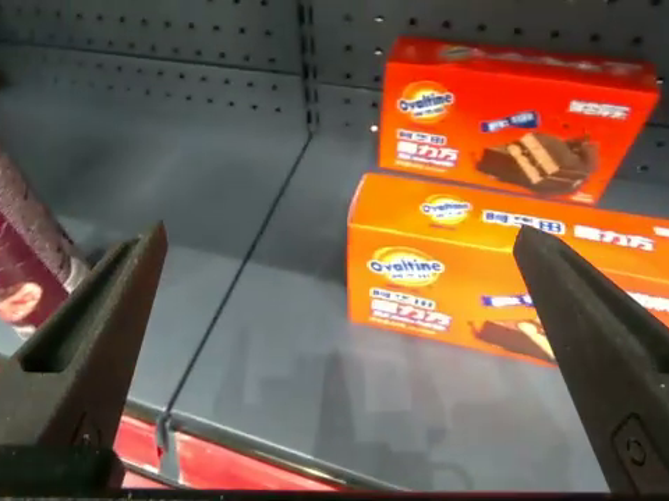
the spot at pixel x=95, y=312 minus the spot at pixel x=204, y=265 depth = -0.247 meters
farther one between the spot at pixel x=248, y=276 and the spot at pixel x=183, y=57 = The spot at pixel x=183, y=57
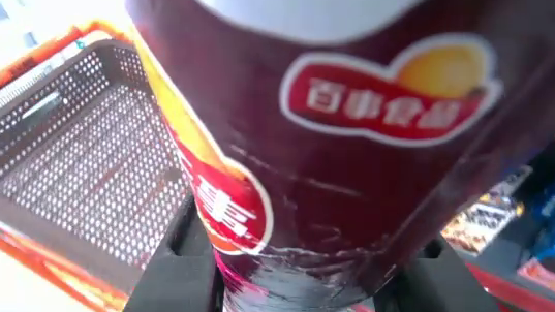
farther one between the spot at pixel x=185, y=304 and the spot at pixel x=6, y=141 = The spot at pixel x=6, y=141
